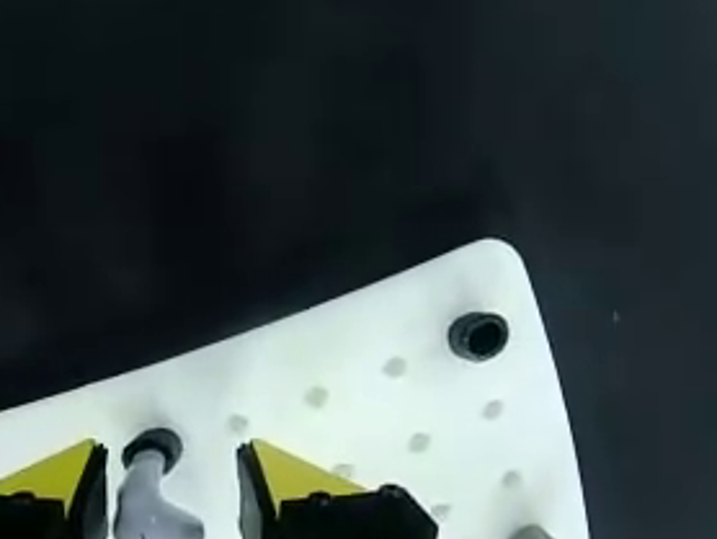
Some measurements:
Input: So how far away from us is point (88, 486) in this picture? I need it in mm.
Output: 82 mm
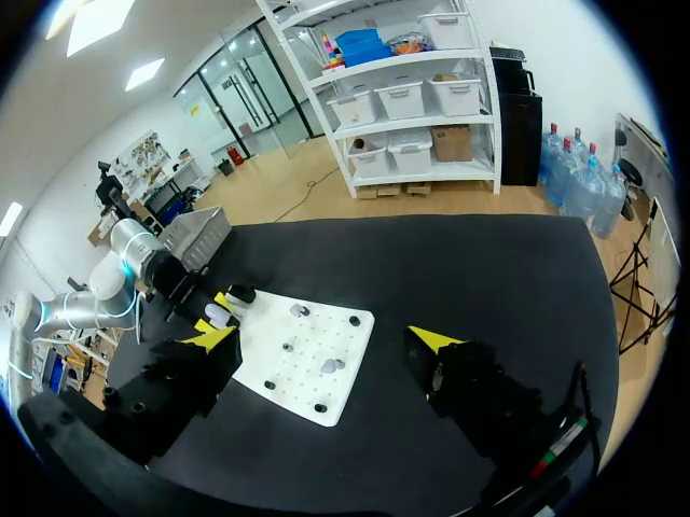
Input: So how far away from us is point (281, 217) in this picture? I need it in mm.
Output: 2098 mm
